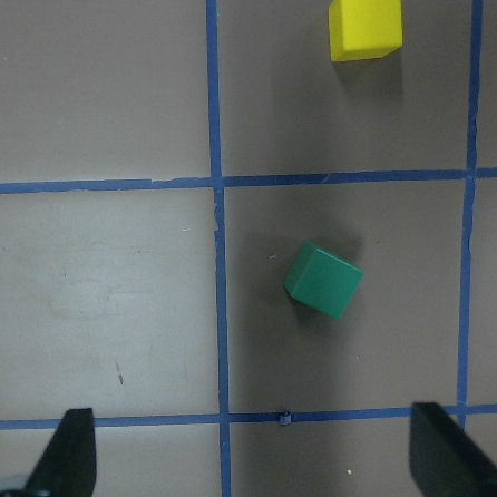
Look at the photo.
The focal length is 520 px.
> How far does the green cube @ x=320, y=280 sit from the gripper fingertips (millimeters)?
304 mm
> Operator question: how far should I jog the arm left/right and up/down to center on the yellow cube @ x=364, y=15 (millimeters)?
right 115 mm and up 205 mm
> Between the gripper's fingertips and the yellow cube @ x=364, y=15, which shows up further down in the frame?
the gripper's fingertips
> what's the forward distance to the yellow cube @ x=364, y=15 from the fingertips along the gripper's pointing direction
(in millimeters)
292 mm
